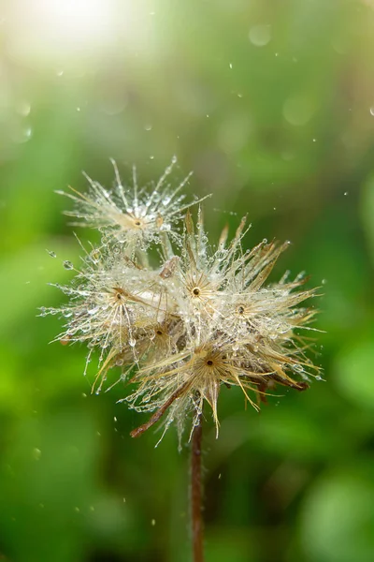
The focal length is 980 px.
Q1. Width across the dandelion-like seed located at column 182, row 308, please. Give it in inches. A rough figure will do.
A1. 1 inch

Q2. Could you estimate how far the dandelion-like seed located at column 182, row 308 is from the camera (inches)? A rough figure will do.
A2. 3 inches

